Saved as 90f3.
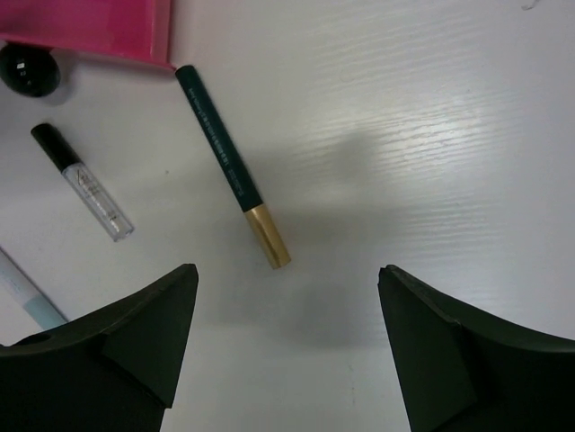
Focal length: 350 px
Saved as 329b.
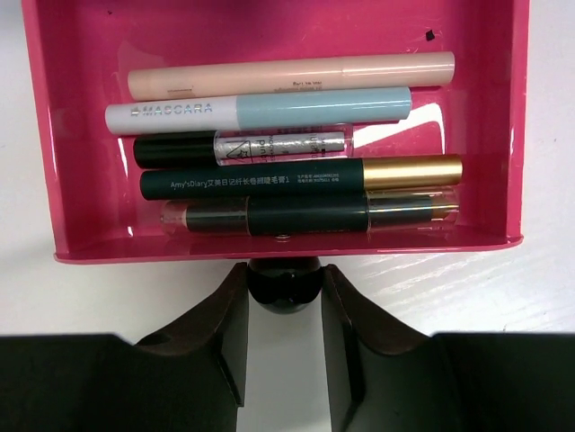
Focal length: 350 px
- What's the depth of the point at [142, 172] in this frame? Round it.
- roughly 16 cm
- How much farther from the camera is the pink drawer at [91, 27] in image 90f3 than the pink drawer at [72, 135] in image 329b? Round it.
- 7 cm
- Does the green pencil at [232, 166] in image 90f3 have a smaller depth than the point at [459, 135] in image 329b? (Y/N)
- N
